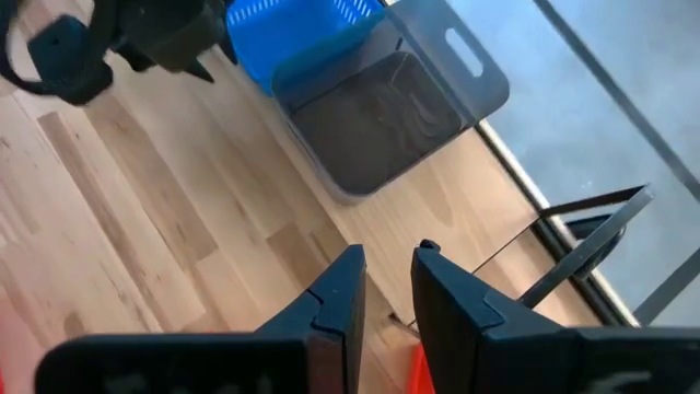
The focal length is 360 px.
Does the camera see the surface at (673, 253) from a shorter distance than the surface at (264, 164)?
nope
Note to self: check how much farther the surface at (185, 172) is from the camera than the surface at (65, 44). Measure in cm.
approx. 16.7 centimetres
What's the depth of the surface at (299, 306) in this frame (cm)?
approx. 6.6 centimetres
